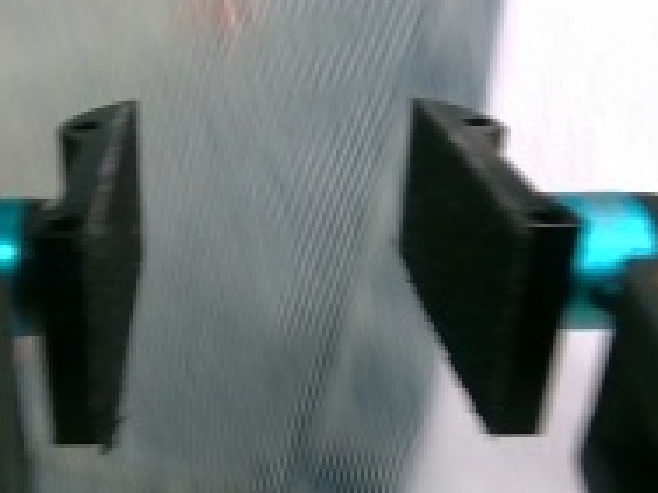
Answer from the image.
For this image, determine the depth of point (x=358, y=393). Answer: 13.8 cm.
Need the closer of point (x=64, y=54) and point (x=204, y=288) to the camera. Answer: Point (x=204, y=288) is the nearer one.
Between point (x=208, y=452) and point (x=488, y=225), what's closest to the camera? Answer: The nearer one is point (x=488, y=225).
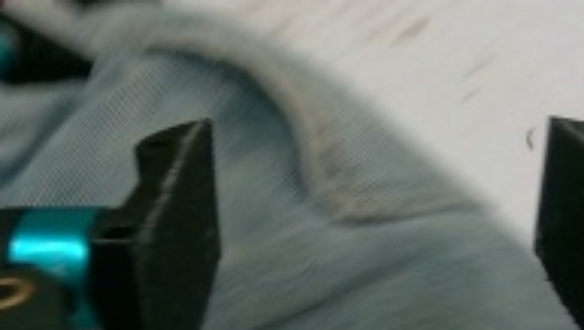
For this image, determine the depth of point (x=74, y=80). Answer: 19.7 cm.
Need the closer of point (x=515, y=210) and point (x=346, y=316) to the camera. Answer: Point (x=346, y=316) is the nearer one.
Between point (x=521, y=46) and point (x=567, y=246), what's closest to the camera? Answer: The nearer one is point (x=567, y=246).
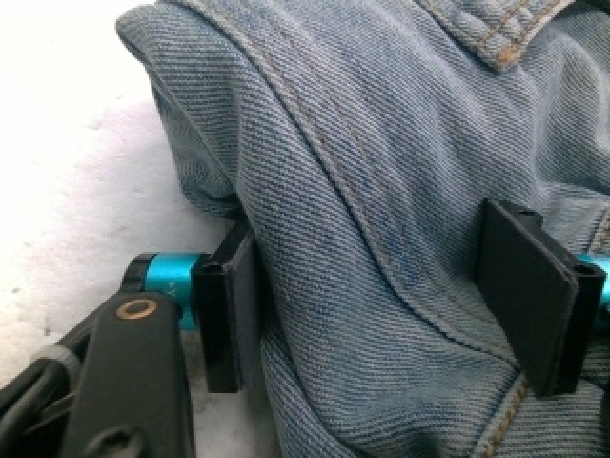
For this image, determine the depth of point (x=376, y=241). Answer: 8.0 cm.
